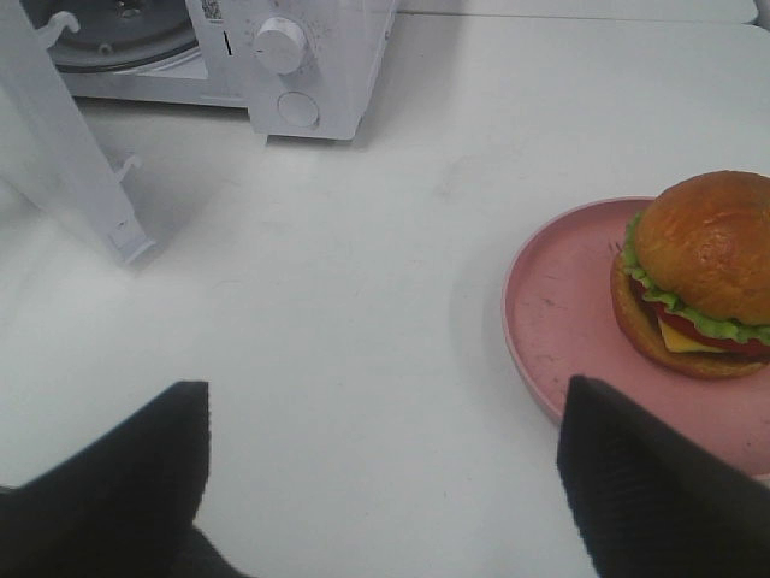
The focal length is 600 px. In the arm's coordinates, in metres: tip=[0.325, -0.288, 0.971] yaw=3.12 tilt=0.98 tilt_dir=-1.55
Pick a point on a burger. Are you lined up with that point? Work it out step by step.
Burger: at (702, 275)
Where the gripper would land if it went straight down: below the picture
Error right in the picture ≈ 0.158 m
Error up in the picture ≈ 0.131 m
Picture right, in the arm's axes = (cos(yaw), sin(yaw)) = (cos(3.12), sin(3.12)) = (-1.000, 0.022)
Picture up, in the arm's axes = (-sin(yaw), cos(yaw)) = (-0.022, -1.000)
Move = error right * picture right + error up * picture up = 0.158 * (-1.000, 0.022) + 0.131 * (-0.022, -1.000) = (-0.161, -0.128) m
New position = tip + move = (0.325, -0.288) + (-0.161, -0.128) = (0.164, -0.416) m
Distance to move = sqrt((-0.161)^2 + (-0.128)^2) = 0.206 m
Lined up (within 0.02 m)? 0.206 >= 0.02, so no
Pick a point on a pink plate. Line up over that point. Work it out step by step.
Pink plate: at (567, 307)
Where the gripper would land if it went straight down: below the picture
Error right in the picture ≈ 0.115 m
Error up in the picture ≈ 0.169 m
Picture right, in the arm's axes = (cos(yaw), sin(yaw)) = (cos(3.12), sin(3.12)) = (-1.000, 0.022)
Picture up, in the arm's axes = (-sin(yaw), cos(yaw)) = (-0.022, -1.000)
Move = error right * picture right + error up * picture up = 0.115 * (-1.000, 0.022) + 0.169 * (-0.022, -1.000) = (-0.119, -0.166) m
New position = tip + move = (0.325, -0.288) + (-0.119, -0.166) = (0.206, -0.454) m
Distance to move = sqrt((-0.119)^2 + (-0.166)^2) = 0.204 m
Lined up before moving (within 0.02 m)? 0.204 >= 0.02, so no
